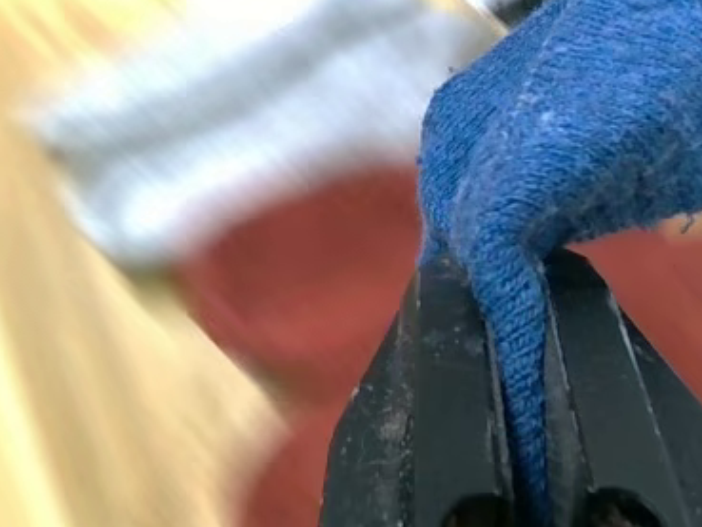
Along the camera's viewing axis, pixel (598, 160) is 0.077 metres out.
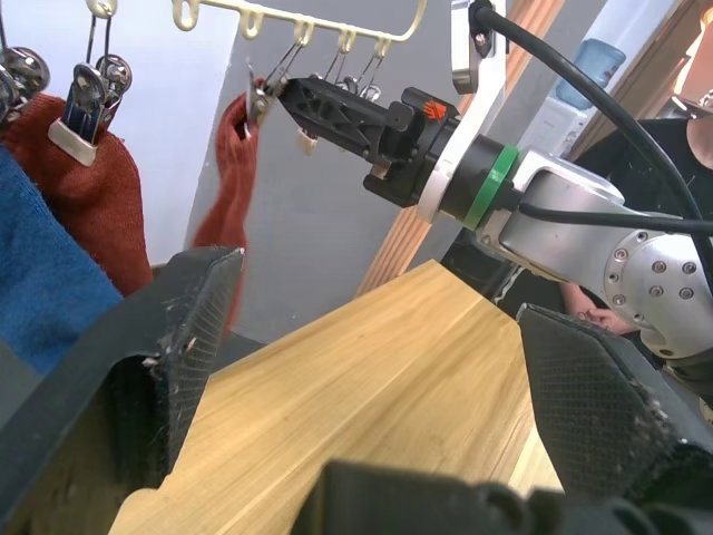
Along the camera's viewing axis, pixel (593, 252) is 0.215 metres out.
